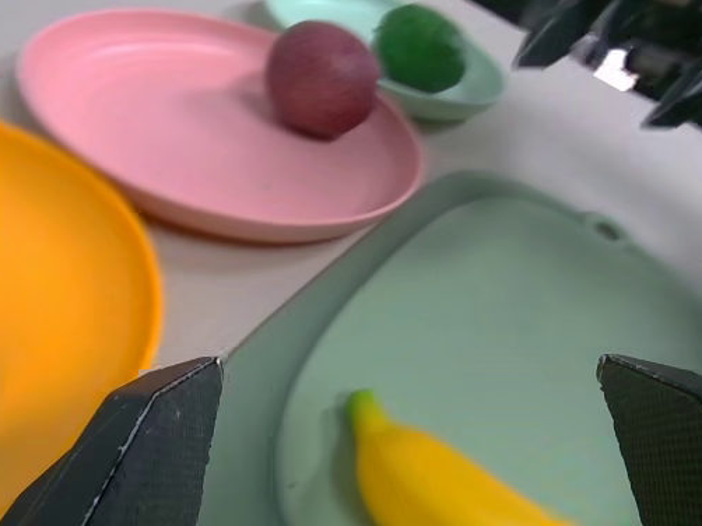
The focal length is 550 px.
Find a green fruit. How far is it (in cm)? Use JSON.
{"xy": [420, 45], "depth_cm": 38.4}
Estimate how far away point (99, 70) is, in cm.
28.1
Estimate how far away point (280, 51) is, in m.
0.289
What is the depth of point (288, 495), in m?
0.162
